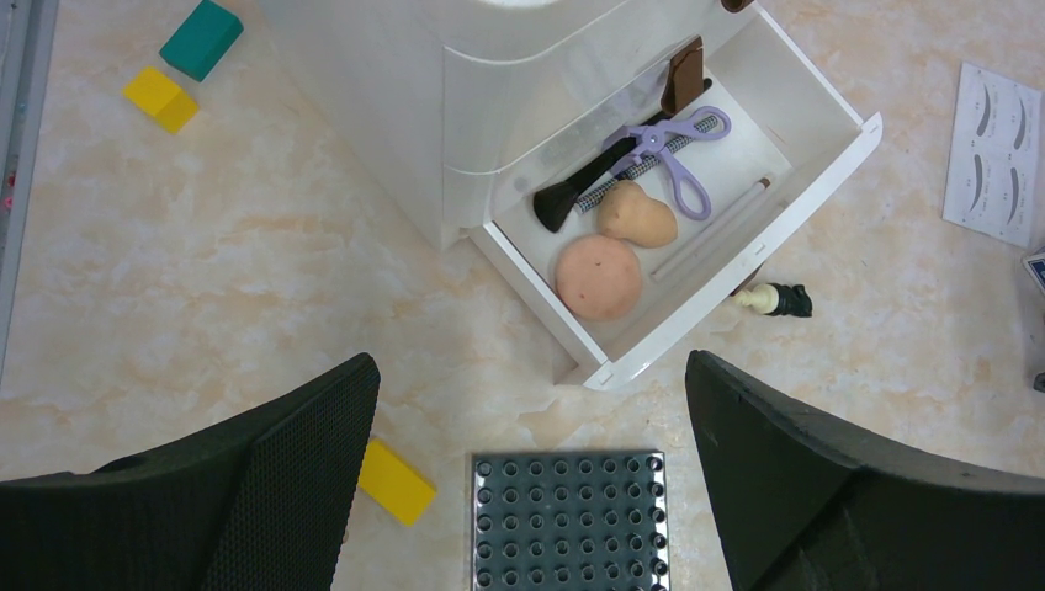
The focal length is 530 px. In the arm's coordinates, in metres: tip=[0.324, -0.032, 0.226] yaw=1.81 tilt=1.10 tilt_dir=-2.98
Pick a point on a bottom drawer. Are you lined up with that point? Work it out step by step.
Bottom drawer: pixel (800, 140)
Where the gripper would land if lowered straight down: (481, 395)
Error right in the image: about 0.225 m
Error up in the image: about 0.182 m
Image right, in the arm's axes = (cos(yaw), sin(yaw)) = (cos(1.81), sin(1.81)) = (-0.237, 0.972)
Image up, in the arm's axes = (-sin(yaw), cos(yaw)) = (-0.972, -0.237)
Move = error right * image right + error up * image up = 0.225 * (-0.237, 0.972) + 0.182 * (-0.972, -0.237) = (-0.230, 0.176) m
Target = tip + move = (0.324, -0.032) + (-0.230, 0.176) = (0.094, 0.144) m
Length of the move = sqrt((-0.230)^2 + 0.176^2) = 0.290 m
Lined up (within 0.02 m)? 0.290 >= 0.02, so no
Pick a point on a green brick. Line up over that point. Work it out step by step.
Green brick: pixel (208, 31)
Where the gripper would land if lowered straight down: (481, 395)
Error right in the image: about -0.186 m
Error up in the image: about 0.232 m
Image right, in the arm's axes = (cos(yaw), sin(yaw)) = (cos(1.81), sin(1.81)) = (-0.237, 0.972)
Image up, in the arm's axes = (-sin(yaw), cos(yaw)) = (-0.972, -0.237)
Move = error right * image right + error up * image up = -0.186 * (-0.237, 0.972) + 0.232 * (-0.972, -0.237) = (-0.181, -0.236) m
Target = tip + move = (0.324, -0.032) + (-0.181, -0.236) = (0.143, -0.268) m
Length of the move = sqrt((-0.181)^2 + (-0.236)^2) = 0.297 m
Lined up before the move (within 0.02 m)? 0.297 >= 0.02, so no
